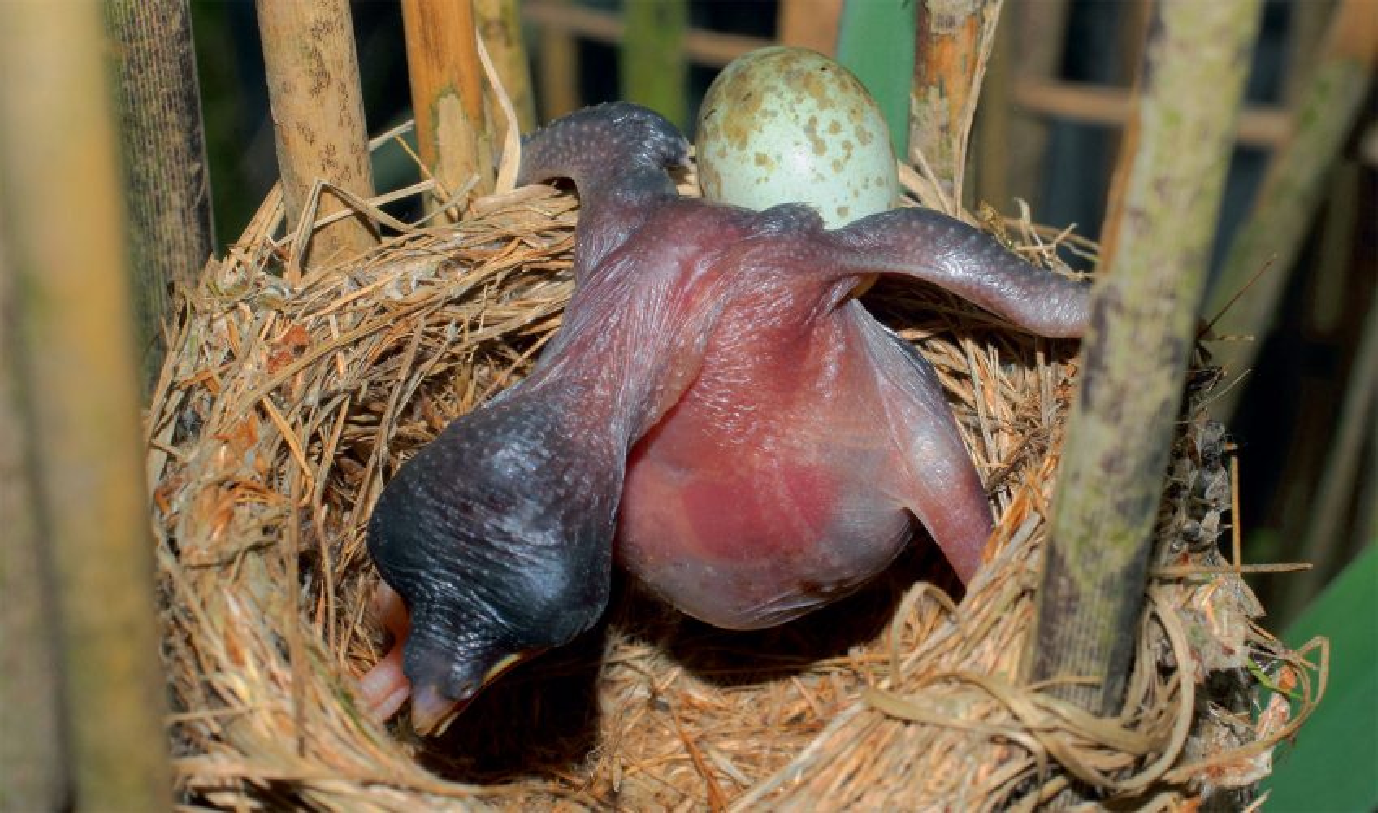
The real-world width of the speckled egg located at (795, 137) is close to 1.5 centimetres.
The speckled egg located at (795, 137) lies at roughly 15.1 centimetres from the camera.
